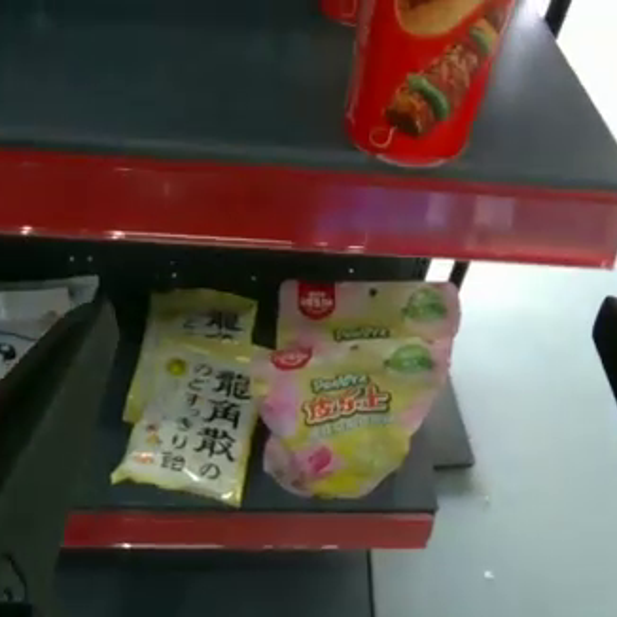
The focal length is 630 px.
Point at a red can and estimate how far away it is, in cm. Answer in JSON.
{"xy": [430, 40], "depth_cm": 25.9}
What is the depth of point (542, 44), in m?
0.417
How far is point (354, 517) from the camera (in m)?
0.658
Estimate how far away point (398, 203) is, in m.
0.313
